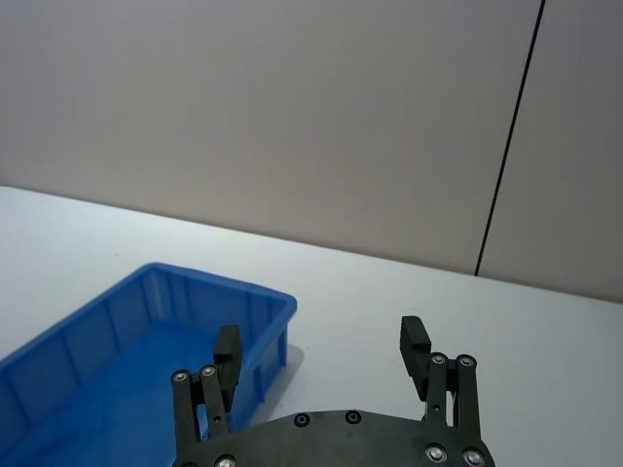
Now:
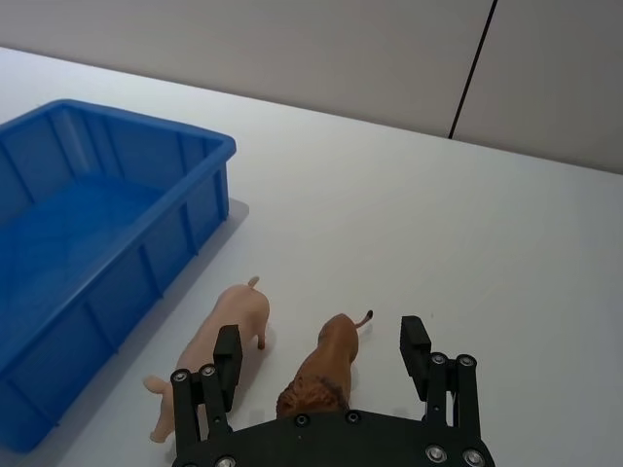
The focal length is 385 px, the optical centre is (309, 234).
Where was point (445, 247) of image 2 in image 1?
[486, 391]
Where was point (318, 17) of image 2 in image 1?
[354, 179]
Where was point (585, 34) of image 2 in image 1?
[584, 193]
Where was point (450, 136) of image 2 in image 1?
[476, 273]
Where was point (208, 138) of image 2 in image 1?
[274, 298]
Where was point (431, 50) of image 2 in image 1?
[453, 203]
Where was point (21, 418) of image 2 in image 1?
out of view
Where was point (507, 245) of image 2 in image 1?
[546, 388]
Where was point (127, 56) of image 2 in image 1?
[189, 206]
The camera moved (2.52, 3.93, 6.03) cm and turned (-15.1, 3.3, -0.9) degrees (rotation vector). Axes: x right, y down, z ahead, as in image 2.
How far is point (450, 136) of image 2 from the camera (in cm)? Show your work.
Match in image 1: (476, 273)
Lens distortion: small
With the camera's turn undone = (476, 273) rotated by (15.1, -3.3, 0.9) degrees = (451, 174)
Shift in y = 174 - 136 = 38 px
Pixels from centre = 174 - 234 = -60 px
Depth = (focal length * move down - pixels from centre * move ahead) / shift = (385 * 3.93 - (-60) * 6.03) / 38 = (1513.05 - (-361.8)) / 38 = 1874.85 / 38 = 49.3 cm
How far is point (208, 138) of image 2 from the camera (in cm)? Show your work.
Match in image 1: (274, 298)
Lens distortion: small
With the camera's turn undone = (274, 298) rotated by (15.1, -3.3, 0.9) degrees = (252, 195)
Shift in y = 195 - 138 = 57 px
Pixels from centre = 195 - 234 = -39 px
Depth = (focal length * move down - pixels from centre * move ahead) / shift = (385 * 3.93 - (-39) * 6.03) / 57 = (1513.05 - (-235.17)) / 57 = 1748.22 / 57 = 30.7 cm
